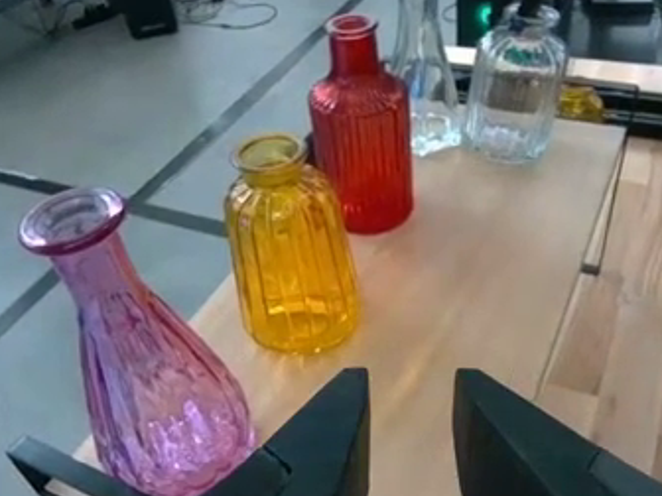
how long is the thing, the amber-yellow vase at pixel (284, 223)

112 mm.

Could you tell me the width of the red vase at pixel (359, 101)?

56 mm.

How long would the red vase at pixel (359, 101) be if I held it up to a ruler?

128 mm.

